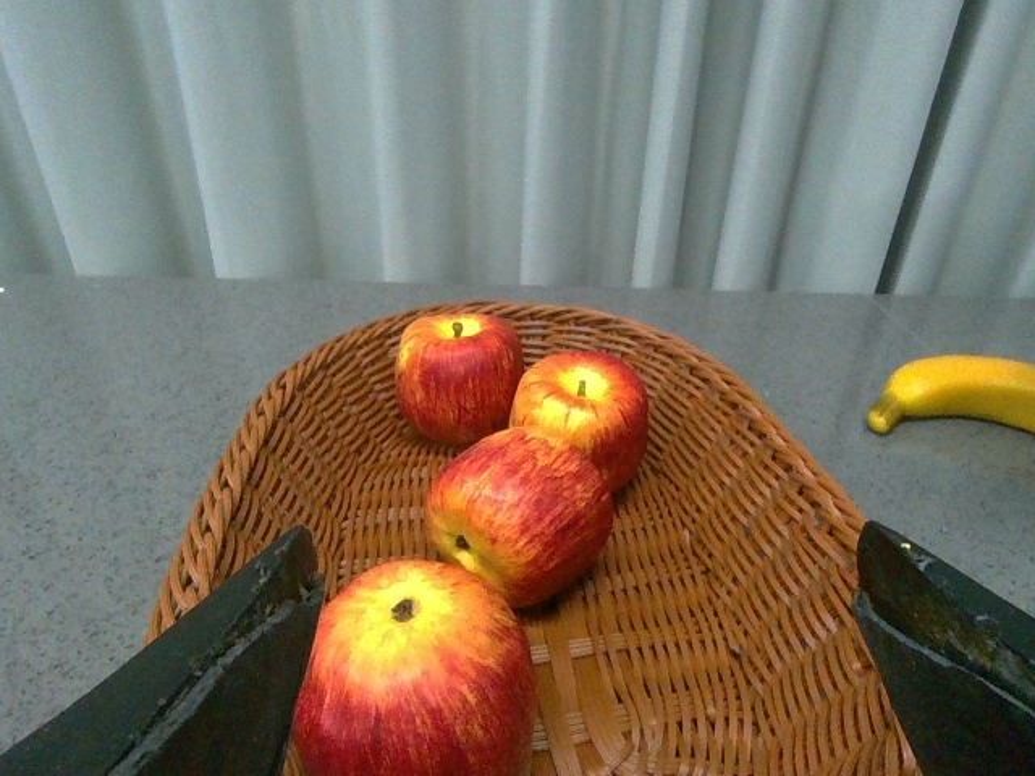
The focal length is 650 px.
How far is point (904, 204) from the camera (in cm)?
60.9
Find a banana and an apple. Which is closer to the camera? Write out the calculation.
Banana: at (940, 387), depth ≈ 41.1 cm
Apple: at (519, 510), depth ≈ 23.3 cm
Depths: 23.3 < 41.1
Closer to the camera: apple
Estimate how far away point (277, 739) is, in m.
0.085
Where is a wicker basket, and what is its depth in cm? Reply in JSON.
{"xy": [705, 650], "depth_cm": 24.8}
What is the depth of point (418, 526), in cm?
30.9
